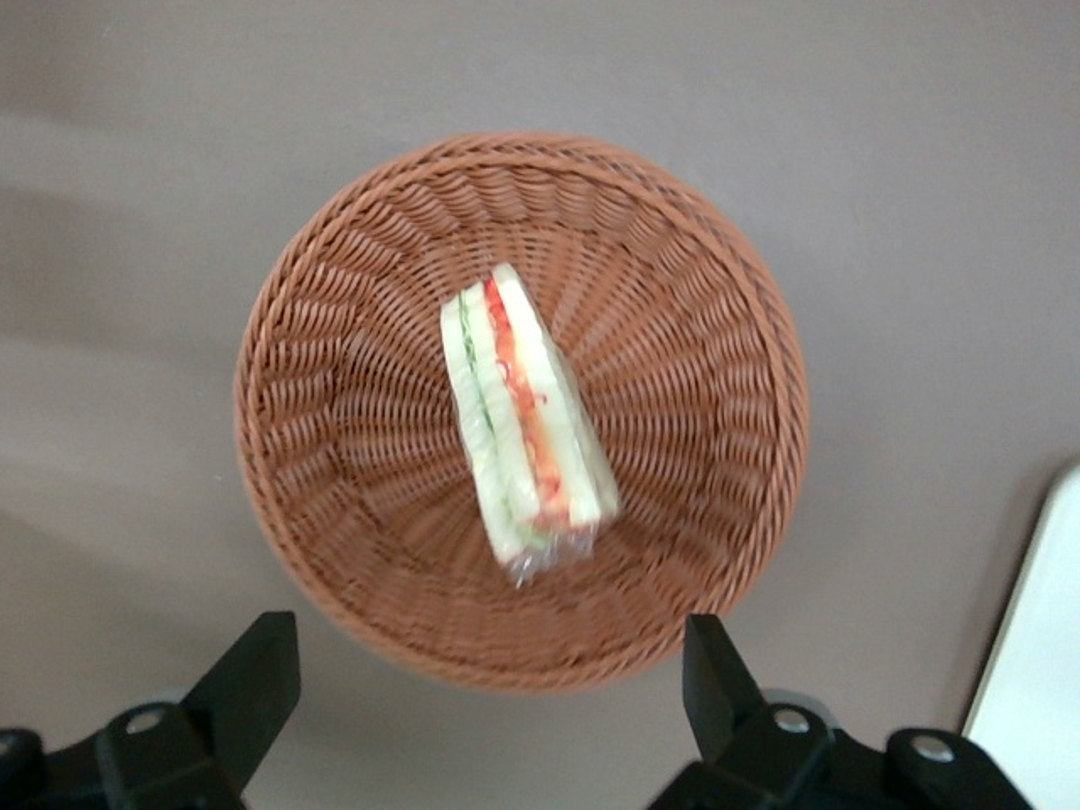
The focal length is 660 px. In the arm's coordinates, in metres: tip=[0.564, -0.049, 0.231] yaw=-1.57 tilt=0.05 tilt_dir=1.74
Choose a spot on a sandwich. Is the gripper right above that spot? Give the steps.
Sandwich: pixel (520, 424)
Going straight down, the gripper lands at: (525, 497)
Gap right in the picture ≈ -0.004 m
Gap up in the picture ≈ 0.026 m
Picture right, in the arm's axes = (cos(yaw), sin(yaw)) = (cos(-1.57), sin(-1.57)) = (0.001, -1.000)
Picture up, in the arm's axes = (-sin(yaw), cos(yaw)) = (1.000, 0.001)
Move = gap right · picture right + gap up · picture up = -0.004 · (0.001, -1.000) + 0.026 · (1.000, 0.001) = (0.026, 0.004) m
Target = tip + move = (0.564, -0.049) + (0.026, 0.004) = (0.590, -0.045) m
Length of the move = √(0.026² + 0.004²) = 0.026 m
Lined up (within 0.02 m)? 0.026 ≥ 0.02, so no
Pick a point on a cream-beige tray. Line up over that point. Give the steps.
Cream-beige tray: pixel (1038, 677)
Going straight down, the gripper lands at: (525, 497)
Gap right in the picture ≈ 0.309 m
Gap up in the picture ≈ -0.154 m
Picture right, in the arm's axes = (cos(yaw), sin(yaw)) = (cos(-1.57), sin(-1.57)) = (0.001, -1.000)
Picture up, in the arm's axes = (-sin(yaw), cos(yaw)) = (1.000, 0.001)
Move = gap right · picture right + gap up · picture up = 0.309 · (0.001, -1.000) + (-0.154) · (1.000, 0.001) = (-0.154, -0.309) m
Target = tip + move = (0.564, -0.049) + (-0.154, -0.309) = (0.410, -0.358) m
Length of the move = √((-0.154)² + (-0.309)²) = 0.345 m
Lined up before moving (within 0.02 m)? 0.345 ≥ 0.02, so no
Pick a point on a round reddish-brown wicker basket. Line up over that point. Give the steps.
Round reddish-brown wicker basket: pixel (323, 490)
Going straight down, the gripper lands at: (525, 497)
Gap right in the picture ≈ -0.123 m
Gap up in the picture ≈ -0.027 m
Picture right, in the arm's axes = (cos(yaw), sin(yaw)) = (cos(-1.57), sin(-1.57)) = (0.001, -1.000)
Picture up, in the arm's axes = (-sin(yaw), cos(yaw)) = (1.000, 0.001)
Move = gap right · picture right + gap up · picture up = -0.123 · (0.001, -1.000) + (-0.027) · (1.000, 0.001) = (-0.027, 0.123) m
Target = tip + move = (0.564, -0.049) + (-0.027, 0.123) = (0.537, 0.074) m
Length of the move = √((-0.027)² + 0.123²) = 0.126 m
Lined up before moving (within 0.02 m)? 0.126 ≥ 0.02, so no
